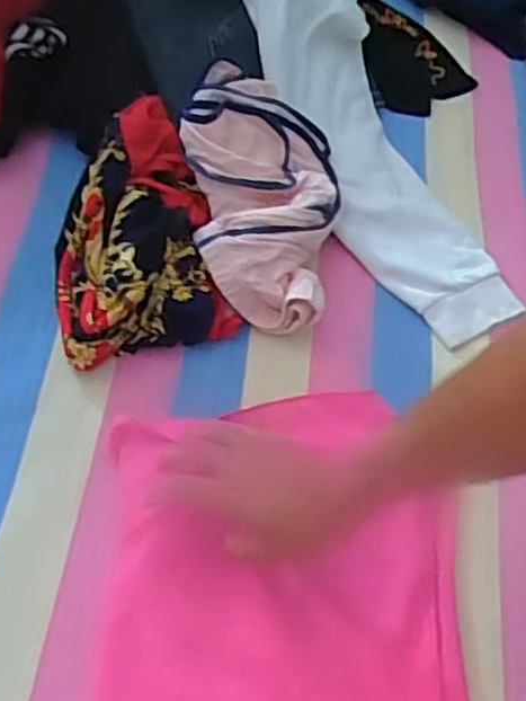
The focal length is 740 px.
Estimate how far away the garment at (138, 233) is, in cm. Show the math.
Endpoints: (143, 95), (217, 341)
Physical size ≈ 22.9 cm
Size in the image = sqrt((217 - 143)^2 + (341 - 95)^2) = 257 px
Depth = focal length * physical size / size in the image = 740 * 22.9 / 257 = 65.9 cm
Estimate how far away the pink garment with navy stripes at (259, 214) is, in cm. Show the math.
Endpoints: (230, 61), (272, 334)
Physical size ≈ 25.0 cm
Size in the image = sqrt((272 - 230)^2 + (334 - 61)^2) = 276 px
Depth = focal length * physical size / size in the image = 740 * 25.0 / 276 = 67.0 cm
